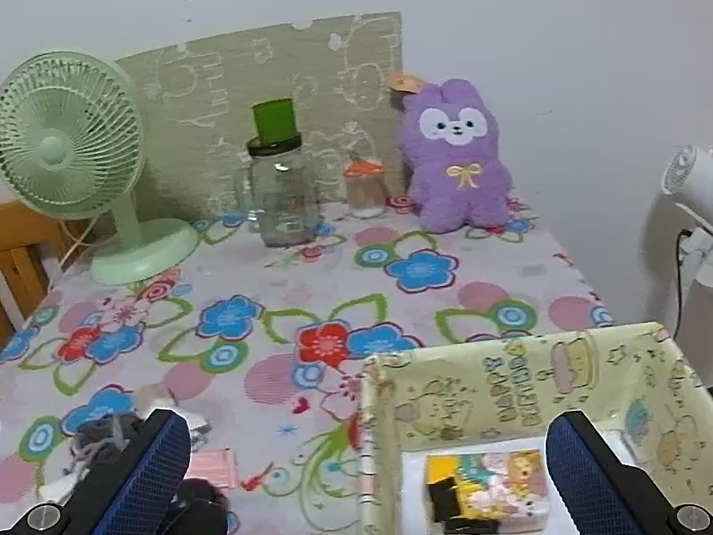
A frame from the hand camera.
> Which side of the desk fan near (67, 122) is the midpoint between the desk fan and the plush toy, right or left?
Right.
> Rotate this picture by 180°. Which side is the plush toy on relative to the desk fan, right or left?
Left.
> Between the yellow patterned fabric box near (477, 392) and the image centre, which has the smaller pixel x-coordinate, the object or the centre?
The centre.
